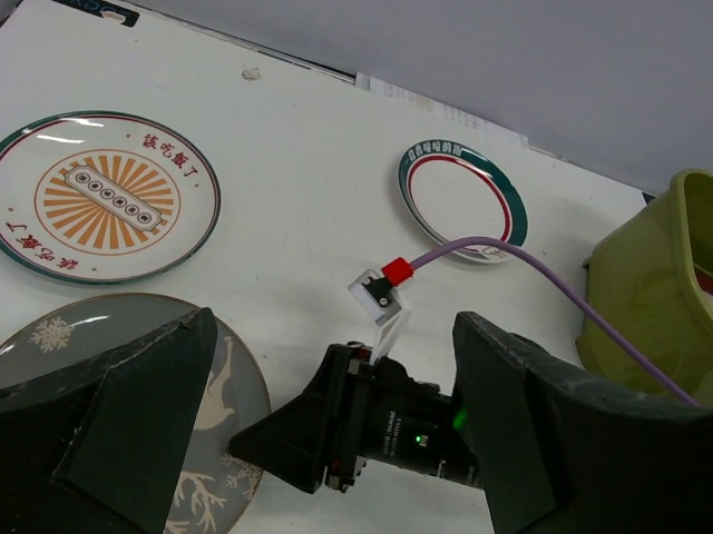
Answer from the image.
In this image, the depth of the spot at (480,72) is roughly 0.673 m.
As for the spot at (497,154) and the spot at (154,46), the farther away is the spot at (497,154).
The distance separating the spot at (675,230) and the spot at (693,155) is roughly 0.461 m.
From where the picture was taken, the spot at (675,230) is about 0.451 m away.
The spot at (482,445) is at a depth of 0.118 m.
